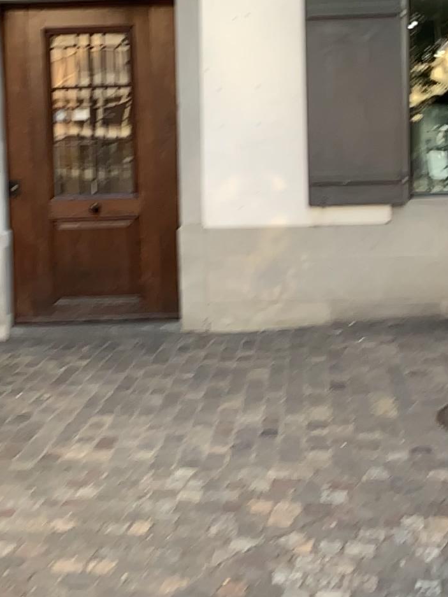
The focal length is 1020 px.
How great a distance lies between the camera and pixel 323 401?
4954 millimetres

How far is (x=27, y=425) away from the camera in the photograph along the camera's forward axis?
4.88 m

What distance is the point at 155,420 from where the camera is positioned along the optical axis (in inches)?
190

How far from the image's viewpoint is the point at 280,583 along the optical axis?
126 inches

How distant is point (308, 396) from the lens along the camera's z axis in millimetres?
5041

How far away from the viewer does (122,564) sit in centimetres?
338
